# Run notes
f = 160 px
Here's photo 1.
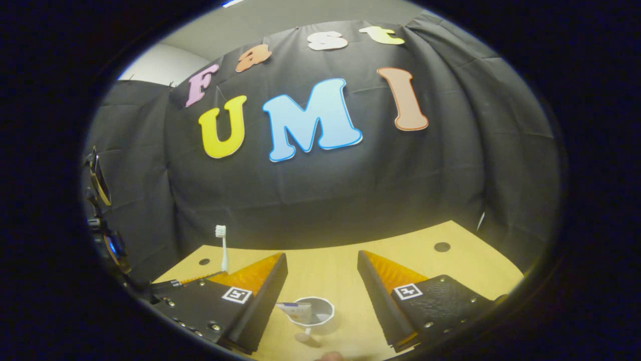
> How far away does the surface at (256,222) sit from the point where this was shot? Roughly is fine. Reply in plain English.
Along the camera's viewing axis, the surface at (256,222) is 25 inches out.
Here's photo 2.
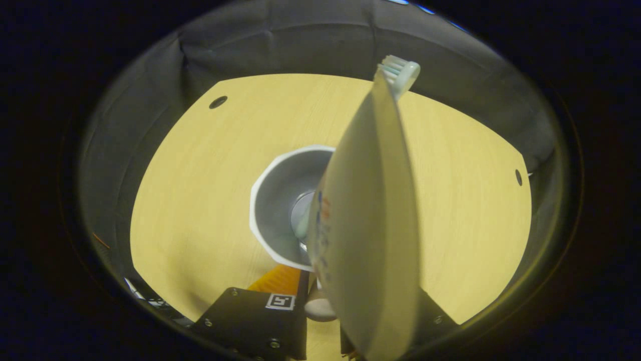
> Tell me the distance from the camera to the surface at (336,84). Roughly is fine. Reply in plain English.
The surface at (336,84) sits 11 inches from the camera.
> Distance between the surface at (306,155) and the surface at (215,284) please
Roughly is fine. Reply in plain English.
The surface at (215,284) lies at a distance from the surface at (306,155) of about 10 inches.
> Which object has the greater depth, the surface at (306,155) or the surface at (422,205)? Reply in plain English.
In terms of distance to the camera, between the surface at (306,155) and the surface at (422,205) the larger belongs to the surface at (422,205).
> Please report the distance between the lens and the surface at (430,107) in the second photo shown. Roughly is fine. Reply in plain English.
The surface at (430,107) in the second photo shown is at a depth of 10 inches.
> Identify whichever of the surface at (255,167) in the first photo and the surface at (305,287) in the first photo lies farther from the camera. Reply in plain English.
Between the surface at (255,167) in the first photo and the surface at (305,287) in the first photo, the one lying at greater depth is the surface at (255,167) in the first photo.
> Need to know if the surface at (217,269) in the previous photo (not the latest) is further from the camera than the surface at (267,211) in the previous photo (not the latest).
no
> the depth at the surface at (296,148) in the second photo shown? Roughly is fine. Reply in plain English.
The surface at (296,148) in the second photo shown has a depth from the camera of 9 inches.
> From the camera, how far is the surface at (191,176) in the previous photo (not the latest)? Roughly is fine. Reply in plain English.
The depth of the surface at (191,176) in the previous photo (not the latest) is 27 inches.
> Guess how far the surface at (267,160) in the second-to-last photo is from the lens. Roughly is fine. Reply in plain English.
Seen from the camera, the surface at (267,160) in the second-to-last photo lies at a depth of 24 inches.
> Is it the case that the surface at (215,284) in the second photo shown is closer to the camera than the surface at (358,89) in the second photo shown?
yes
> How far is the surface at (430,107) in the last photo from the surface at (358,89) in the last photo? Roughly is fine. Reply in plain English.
The estimated distance from the surface at (358,89) in the last photo to the surface at (430,107) in the last photo is 7 inches.
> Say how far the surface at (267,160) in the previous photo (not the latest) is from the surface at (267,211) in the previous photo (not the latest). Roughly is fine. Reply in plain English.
A string stretched from the surface at (267,160) in the previous photo (not the latest) to the surface at (267,211) in the previous photo (not the latest) would measure 9 inches.
